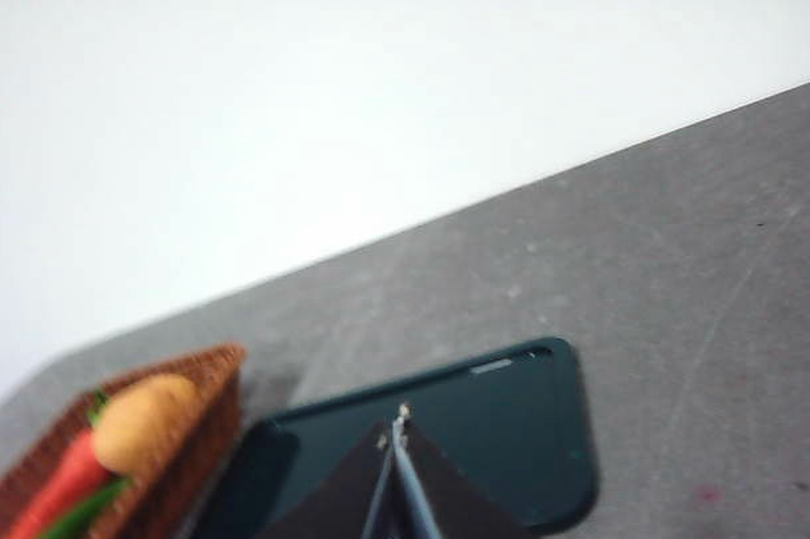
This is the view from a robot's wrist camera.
[request] Sideways adjustment for the dark flat tray at <490, 442>? Say it as you would aloud.
[reply] right: six centimetres
